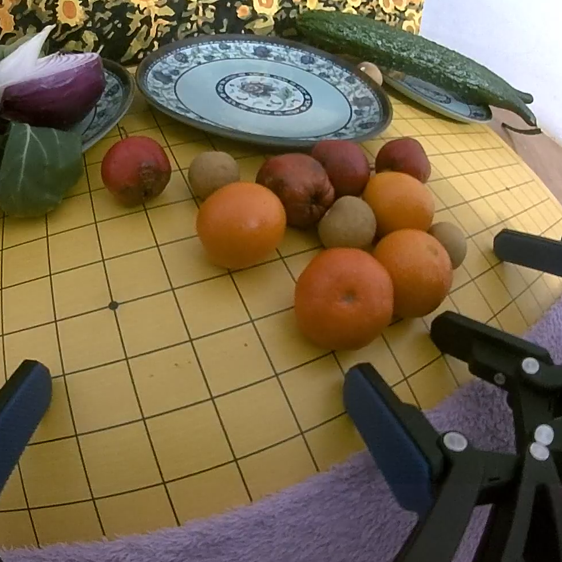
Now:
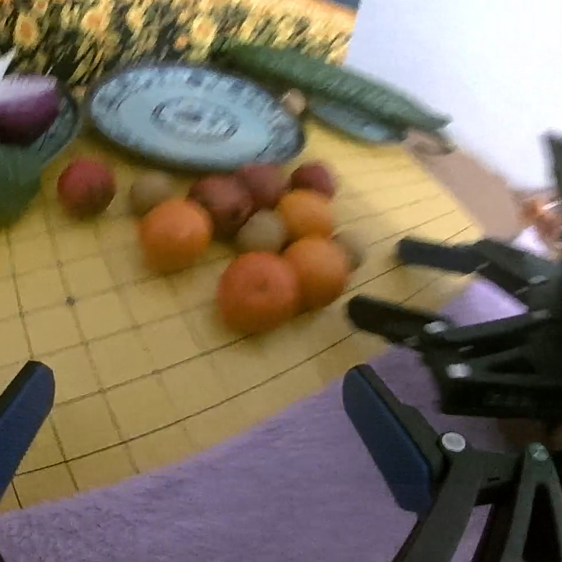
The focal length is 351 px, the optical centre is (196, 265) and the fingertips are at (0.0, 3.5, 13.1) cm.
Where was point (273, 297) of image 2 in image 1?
[361, 304]
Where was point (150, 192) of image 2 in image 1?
[209, 174]
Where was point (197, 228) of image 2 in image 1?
[267, 217]
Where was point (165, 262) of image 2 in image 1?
[229, 259]
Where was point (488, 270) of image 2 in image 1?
out of view
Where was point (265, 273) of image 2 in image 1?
[352, 274]
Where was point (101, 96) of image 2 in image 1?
[156, 71]
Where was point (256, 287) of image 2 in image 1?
[340, 292]
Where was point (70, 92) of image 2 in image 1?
[121, 69]
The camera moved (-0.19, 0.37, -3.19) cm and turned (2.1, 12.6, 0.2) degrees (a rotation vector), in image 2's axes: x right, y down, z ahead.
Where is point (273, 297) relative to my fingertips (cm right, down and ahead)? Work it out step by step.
Match in image 1: (361, 304)
Lens distortion: too large to triangulate
Depth ≈ 13.9 cm
Right of the camera = (x - centre x) · depth / focal length = (273 - 196) · 13.9 / 351 = 3.0 cm
Down from the camera = (y - centre y) · depth / focal length = (297 - 265) · 13.9 / 351 = 1.3 cm
From the fingertips = (right, down, depth) - fingertips = (3.0, 1.3, 13.9) - (0.0, 3.5, 13.1) = (3.0, -2.2, 0.8) cm
Would the fingertips close on that exact spot? no
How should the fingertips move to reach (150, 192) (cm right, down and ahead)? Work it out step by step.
Match in image 1: (209, 174)
Lens distortion: too large to triangulate
Depth ≈ 17.8 cm
Right of the camera = (x - centre x) · depth / focal length = (150 - 196) · 17.8 / 351 = -2.3 cm
Down from the camera = (y - centre y) · depth / focal length = (192 - 265) · 17.8 / 351 = -3.7 cm
From the fingertips = (right, down, depth) - fingertips = (-2.3, -3.7, 17.8) - (0.0, 3.5, 13.1) = (-2.3, -7.2, 4.7) cm
Would the fingertips close on that exact spot? no
